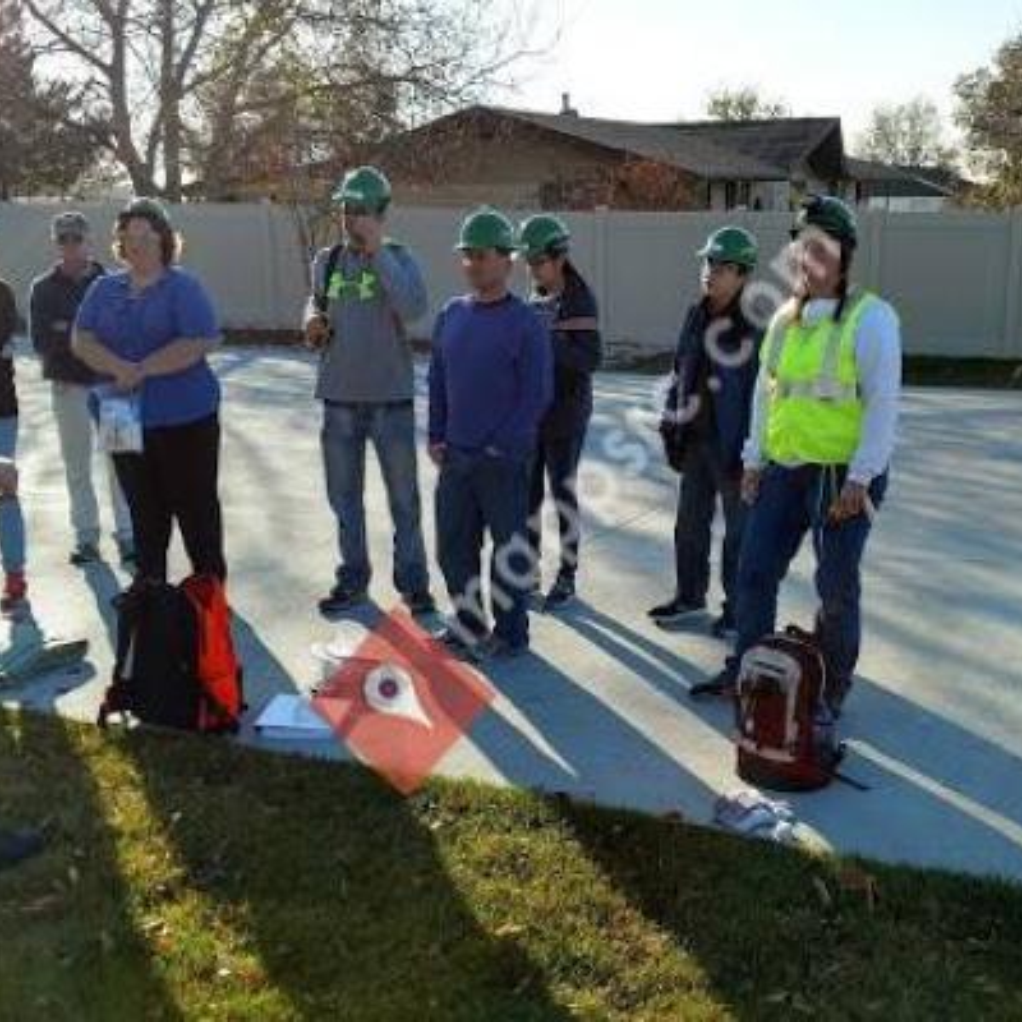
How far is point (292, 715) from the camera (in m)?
5.05
